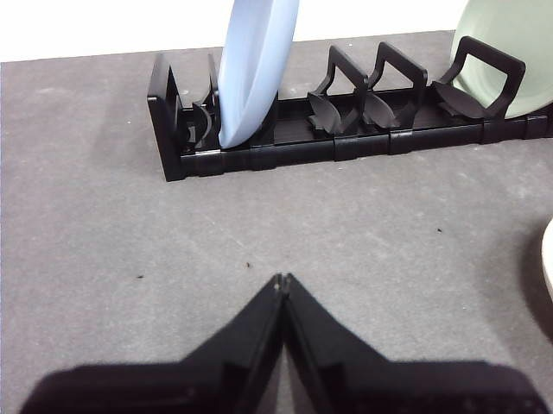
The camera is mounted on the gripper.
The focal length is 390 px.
the pale green plate seen at (510, 47) depth (from camera) - 42.3 cm
depth of point (39, 58) - 63.9 cm
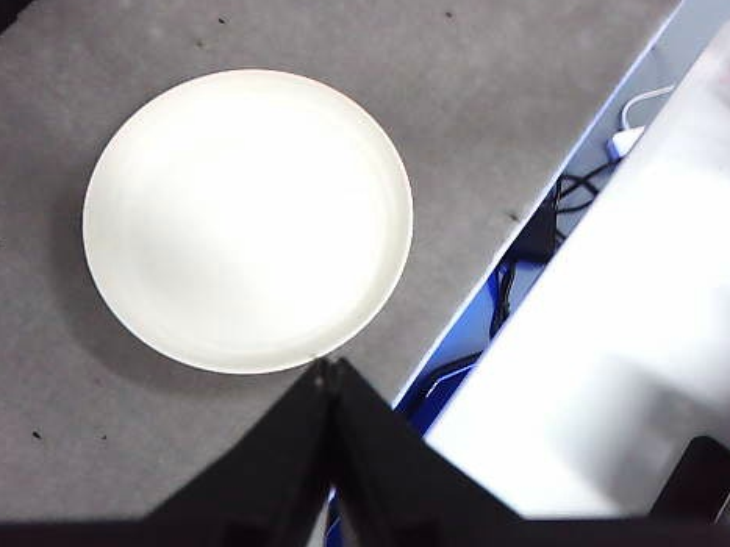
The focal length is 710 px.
the white desk seen at (663, 332) depth (from camera) - 45.0 cm
depth of point (166, 302) - 42.2 cm
